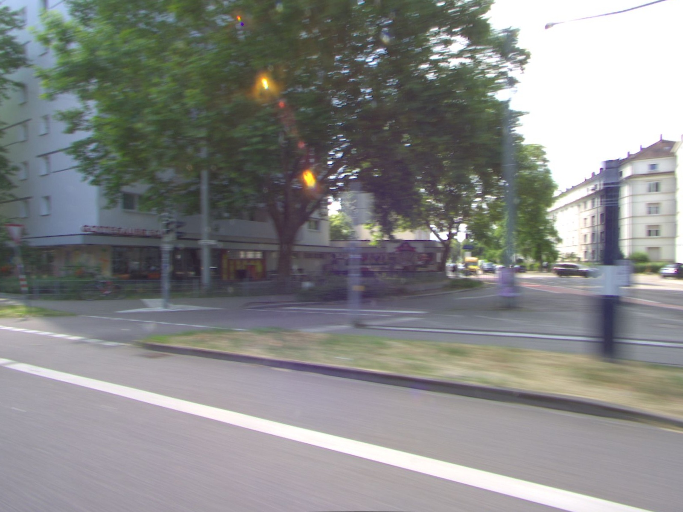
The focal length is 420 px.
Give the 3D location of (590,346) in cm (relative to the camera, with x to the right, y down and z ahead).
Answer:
(442, 154, 722)

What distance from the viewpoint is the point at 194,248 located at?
33274mm

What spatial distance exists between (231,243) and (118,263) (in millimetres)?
9432

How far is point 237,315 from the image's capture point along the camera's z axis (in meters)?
13.8

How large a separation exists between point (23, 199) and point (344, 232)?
164 feet

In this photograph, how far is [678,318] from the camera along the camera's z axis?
1005cm

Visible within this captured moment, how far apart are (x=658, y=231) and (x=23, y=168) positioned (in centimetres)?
7539

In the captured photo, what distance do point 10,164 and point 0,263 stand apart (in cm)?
1182

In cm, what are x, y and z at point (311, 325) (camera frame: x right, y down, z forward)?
(-78, 176, 1102)

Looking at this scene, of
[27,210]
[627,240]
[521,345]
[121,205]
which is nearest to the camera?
[627,240]

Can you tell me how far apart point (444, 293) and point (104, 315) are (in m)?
17.6

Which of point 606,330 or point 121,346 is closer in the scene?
point 606,330

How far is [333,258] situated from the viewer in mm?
49792

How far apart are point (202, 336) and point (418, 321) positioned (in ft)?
17.8

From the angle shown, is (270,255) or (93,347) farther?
(270,255)

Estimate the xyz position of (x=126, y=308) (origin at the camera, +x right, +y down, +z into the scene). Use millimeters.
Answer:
(-8064, 1906, 16051)

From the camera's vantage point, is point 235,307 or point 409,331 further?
point 235,307

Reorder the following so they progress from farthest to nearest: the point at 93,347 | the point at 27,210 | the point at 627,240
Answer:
the point at 27,210
the point at 93,347
the point at 627,240

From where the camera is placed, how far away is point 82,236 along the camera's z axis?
2500cm

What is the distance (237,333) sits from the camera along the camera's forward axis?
9.28 m

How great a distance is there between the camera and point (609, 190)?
19.0 feet

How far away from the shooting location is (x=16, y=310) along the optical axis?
1543 centimetres

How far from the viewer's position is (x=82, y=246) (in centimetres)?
2854
